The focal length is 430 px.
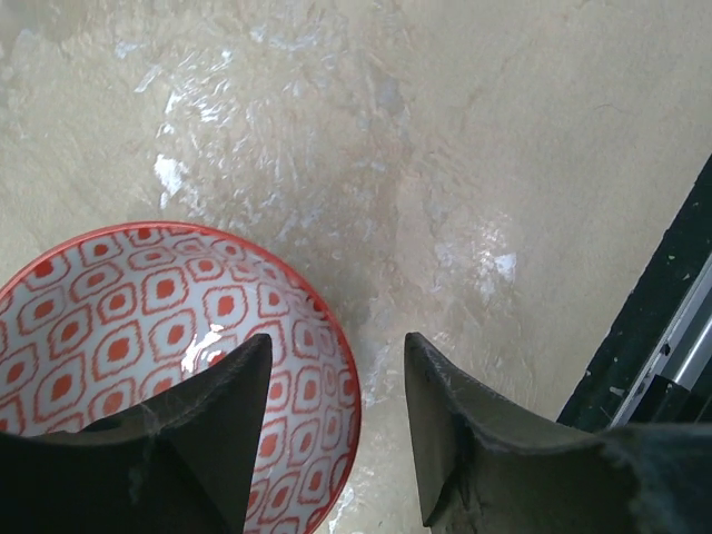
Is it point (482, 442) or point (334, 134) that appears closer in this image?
point (482, 442)

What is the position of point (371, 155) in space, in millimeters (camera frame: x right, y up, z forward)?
(4, 49, 185)

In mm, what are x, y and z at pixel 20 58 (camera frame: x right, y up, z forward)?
(-135, 84, 169)

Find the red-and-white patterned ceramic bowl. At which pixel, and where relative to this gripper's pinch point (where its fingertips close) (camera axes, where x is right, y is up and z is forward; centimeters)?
[134,323], offset (-7.8, 0.5, 1.5)

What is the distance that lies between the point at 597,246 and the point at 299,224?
0.136m

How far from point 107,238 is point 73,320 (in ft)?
0.133

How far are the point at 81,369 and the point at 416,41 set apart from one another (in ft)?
0.604

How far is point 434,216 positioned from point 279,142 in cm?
7.3

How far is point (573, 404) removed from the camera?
0.203m

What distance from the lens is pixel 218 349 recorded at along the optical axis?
6.84 inches

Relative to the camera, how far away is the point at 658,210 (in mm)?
199

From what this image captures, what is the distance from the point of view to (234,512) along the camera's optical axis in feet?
0.342

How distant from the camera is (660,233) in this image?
200 mm

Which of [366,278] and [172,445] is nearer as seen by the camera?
[172,445]

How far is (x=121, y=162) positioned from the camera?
0.175 m

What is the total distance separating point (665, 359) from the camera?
0.207 meters

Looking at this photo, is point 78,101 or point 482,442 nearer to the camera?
point 482,442

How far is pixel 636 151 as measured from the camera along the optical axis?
196mm
